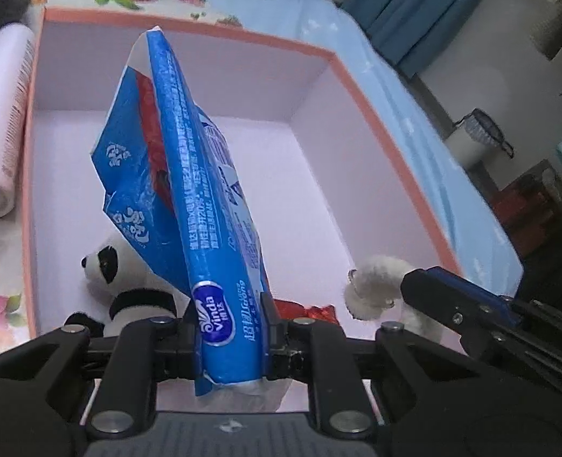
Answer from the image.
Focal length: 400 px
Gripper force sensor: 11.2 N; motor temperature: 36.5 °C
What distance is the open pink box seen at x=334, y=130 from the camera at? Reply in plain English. It's about 0.43 m away.
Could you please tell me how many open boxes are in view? One
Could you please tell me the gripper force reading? 11.2 N
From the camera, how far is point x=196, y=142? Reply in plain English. Estimated at 0.13 m.
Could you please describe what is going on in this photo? A black gripper is at a blue tissue pack above an open box with a pinkish-orange rim. Inside the box are a black and white plush, something red and something white and fluffy. The box sits on a cloth with a floral pattern.
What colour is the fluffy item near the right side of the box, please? White
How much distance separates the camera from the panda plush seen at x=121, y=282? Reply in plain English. 0.25 m.
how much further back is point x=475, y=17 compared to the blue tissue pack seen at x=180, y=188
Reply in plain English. 1.72 m.
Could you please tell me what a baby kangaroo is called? A baby kangaroo is called a joey.
